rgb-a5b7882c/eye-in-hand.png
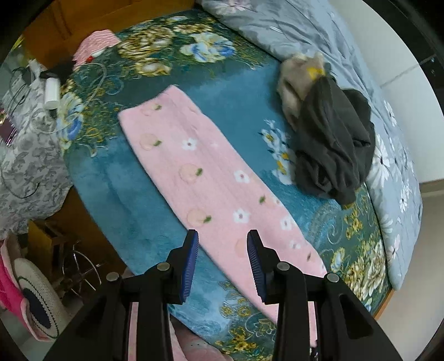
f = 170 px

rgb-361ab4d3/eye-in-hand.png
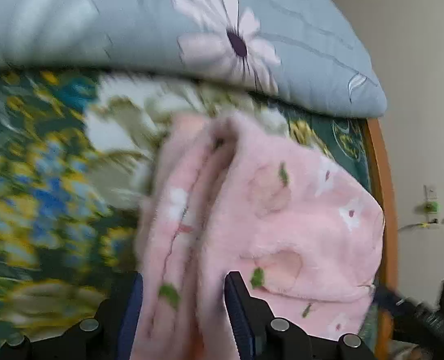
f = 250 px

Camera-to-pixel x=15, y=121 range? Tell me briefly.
15.0 cm.
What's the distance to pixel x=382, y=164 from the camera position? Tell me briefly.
I'd say 51.1 cm.
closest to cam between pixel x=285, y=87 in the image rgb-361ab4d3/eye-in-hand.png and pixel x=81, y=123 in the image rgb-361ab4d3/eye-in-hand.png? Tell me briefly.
Pixel x=81, y=123 in the image rgb-361ab4d3/eye-in-hand.png, by the look of it.
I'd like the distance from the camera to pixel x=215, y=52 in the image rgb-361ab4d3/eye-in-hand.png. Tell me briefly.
Around 21.8 cm.
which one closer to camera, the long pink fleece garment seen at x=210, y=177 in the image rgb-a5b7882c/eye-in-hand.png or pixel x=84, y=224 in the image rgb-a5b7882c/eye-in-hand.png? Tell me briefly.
The long pink fleece garment seen at x=210, y=177 in the image rgb-a5b7882c/eye-in-hand.png is closer.
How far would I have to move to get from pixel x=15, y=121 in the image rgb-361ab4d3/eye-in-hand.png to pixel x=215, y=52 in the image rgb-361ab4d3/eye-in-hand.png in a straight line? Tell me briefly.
Approximately 19.2 cm.
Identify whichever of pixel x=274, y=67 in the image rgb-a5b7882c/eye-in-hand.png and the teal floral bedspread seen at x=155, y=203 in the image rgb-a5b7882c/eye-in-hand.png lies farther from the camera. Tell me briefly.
Pixel x=274, y=67 in the image rgb-a5b7882c/eye-in-hand.png is deeper.
